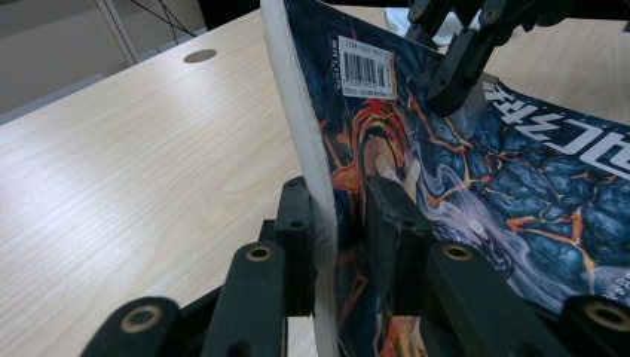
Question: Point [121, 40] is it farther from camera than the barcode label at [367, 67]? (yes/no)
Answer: yes

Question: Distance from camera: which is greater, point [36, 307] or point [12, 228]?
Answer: Point [12, 228] is the farther one.

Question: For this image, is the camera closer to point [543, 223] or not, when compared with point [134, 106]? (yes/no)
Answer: yes

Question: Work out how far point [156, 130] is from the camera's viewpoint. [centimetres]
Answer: Maybe 31.7 cm.

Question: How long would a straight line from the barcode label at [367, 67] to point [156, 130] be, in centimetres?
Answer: Somewhere around 24.9 cm.

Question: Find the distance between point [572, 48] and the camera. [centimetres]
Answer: Approximately 33.5 cm.

